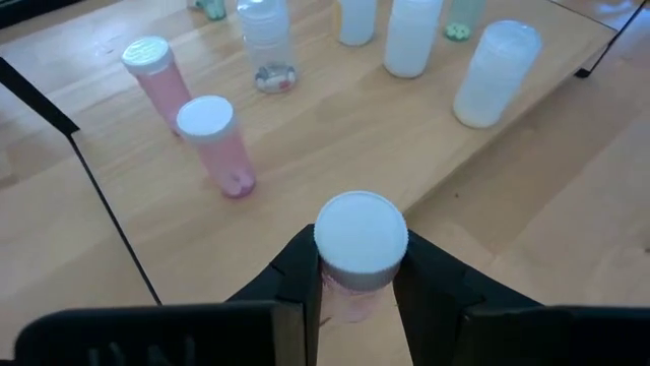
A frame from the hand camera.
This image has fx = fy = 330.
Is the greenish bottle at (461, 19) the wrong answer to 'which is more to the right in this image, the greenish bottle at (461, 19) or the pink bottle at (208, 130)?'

no

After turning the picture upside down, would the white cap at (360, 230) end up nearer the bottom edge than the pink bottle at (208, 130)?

no

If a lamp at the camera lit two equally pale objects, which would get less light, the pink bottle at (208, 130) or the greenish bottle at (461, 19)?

the greenish bottle

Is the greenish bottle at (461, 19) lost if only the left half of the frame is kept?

yes

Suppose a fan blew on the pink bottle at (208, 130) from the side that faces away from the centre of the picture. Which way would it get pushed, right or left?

right

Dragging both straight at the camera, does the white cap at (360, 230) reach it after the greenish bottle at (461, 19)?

no

